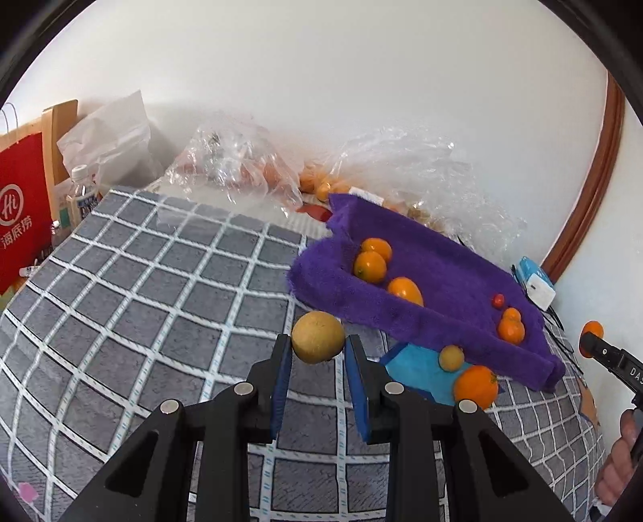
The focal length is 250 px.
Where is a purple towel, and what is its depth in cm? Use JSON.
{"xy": [458, 283], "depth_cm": 31.6}
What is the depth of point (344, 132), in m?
0.404
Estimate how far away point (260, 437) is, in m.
0.062
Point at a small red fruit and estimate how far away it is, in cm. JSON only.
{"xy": [498, 300], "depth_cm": 29.3}
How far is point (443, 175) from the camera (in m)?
0.400
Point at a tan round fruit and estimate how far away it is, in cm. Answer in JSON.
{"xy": [318, 337], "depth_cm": 11.2}
